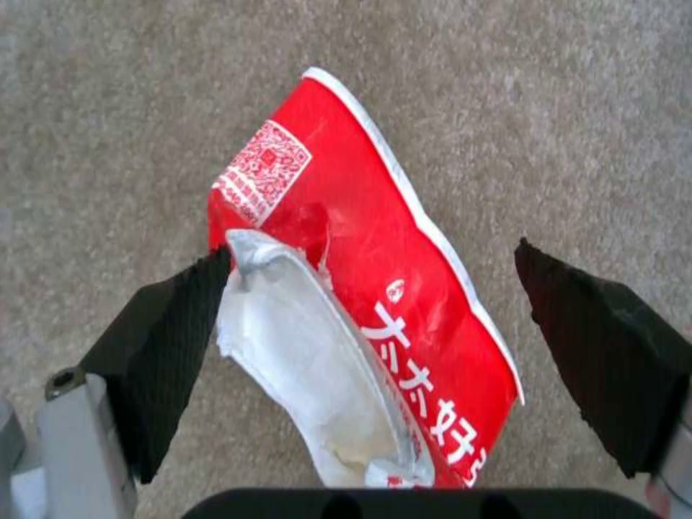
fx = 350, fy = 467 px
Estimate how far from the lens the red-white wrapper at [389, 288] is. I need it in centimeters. 15.6 cm
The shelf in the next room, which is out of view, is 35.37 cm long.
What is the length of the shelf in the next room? The shelf in the next room is 35.37 cm long.
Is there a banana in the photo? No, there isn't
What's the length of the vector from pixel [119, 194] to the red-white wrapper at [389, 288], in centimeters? 12.7 cm
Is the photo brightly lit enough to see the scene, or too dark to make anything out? Bright enough to see
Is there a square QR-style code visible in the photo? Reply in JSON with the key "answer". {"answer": "yes"}
